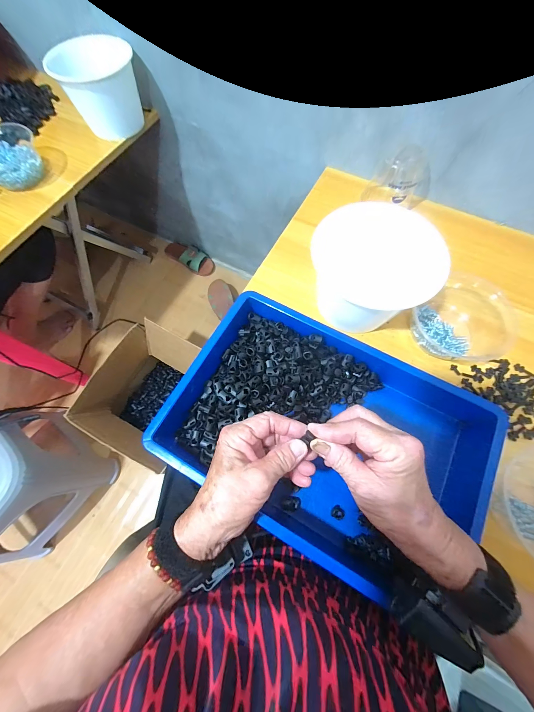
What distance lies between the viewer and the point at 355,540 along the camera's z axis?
0.32m

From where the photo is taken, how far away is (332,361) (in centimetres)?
35.4

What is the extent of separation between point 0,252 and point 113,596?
0.61m

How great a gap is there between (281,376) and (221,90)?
0.63m

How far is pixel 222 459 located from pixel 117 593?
0.426 feet

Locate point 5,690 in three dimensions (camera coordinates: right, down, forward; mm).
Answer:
(-186, 237, 189)

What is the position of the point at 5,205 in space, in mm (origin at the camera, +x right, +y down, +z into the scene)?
(-541, -311, 550)

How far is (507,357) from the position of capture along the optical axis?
404mm

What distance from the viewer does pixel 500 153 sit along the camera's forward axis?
426mm

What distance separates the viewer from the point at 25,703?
18.6 cm

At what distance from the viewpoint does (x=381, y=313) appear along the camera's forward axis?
361mm

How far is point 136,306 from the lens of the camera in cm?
104.4

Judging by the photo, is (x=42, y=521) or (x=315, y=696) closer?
(x=315, y=696)

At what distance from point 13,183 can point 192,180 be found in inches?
16.72

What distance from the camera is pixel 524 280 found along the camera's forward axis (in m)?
0.47

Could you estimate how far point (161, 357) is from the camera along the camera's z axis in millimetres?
810

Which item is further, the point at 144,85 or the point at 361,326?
the point at 144,85

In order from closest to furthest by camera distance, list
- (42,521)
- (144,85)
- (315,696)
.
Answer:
(315,696) → (144,85) → (42,521)

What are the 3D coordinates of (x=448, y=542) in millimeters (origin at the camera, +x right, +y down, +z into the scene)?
(147, 150, 214)

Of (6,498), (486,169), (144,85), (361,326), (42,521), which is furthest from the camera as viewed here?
(42,521)

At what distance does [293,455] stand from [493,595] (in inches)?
6.98

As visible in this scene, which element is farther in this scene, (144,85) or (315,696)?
(144,85)

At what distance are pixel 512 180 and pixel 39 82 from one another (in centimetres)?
112.1
